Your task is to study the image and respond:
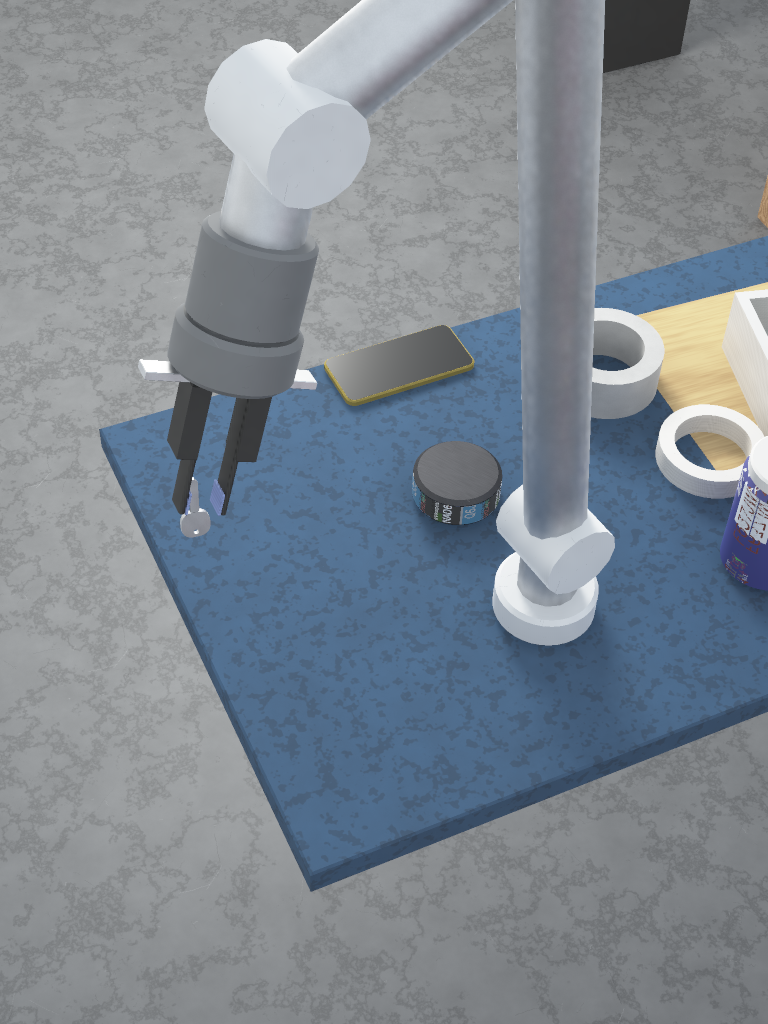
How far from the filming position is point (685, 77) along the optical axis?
11.219 ft

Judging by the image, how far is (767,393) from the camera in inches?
62.52

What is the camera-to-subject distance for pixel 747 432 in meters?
1.582

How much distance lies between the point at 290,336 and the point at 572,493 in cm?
37.0

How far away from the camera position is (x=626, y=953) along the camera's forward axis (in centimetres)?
206.9

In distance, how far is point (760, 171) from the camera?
3203 mm

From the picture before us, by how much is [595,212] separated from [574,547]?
345mm

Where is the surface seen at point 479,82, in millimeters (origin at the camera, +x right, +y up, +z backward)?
(202, 907, -3385)

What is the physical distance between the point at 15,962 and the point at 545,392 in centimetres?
121.8

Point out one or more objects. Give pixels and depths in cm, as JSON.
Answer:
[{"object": "key", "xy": [195, 516], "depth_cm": 109.5}, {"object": "phone", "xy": [398, 365], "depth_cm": 165.6}]

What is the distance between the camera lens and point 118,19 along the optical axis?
3.509m

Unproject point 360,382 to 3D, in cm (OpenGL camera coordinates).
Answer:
(-2.4, 13.2, -163.7)

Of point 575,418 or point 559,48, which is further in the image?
point 575,418

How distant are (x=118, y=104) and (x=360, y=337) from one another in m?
0.860

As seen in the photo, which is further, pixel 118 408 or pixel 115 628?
pixel 118 408

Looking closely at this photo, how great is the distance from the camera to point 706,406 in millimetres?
1605

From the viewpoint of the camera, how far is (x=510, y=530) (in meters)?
1.377
